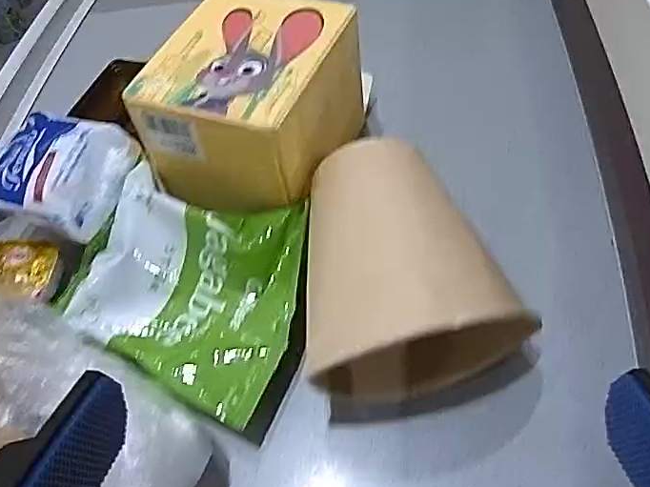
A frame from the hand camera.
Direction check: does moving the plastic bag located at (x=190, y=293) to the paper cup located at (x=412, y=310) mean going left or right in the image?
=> right
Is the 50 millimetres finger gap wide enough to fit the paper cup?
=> no
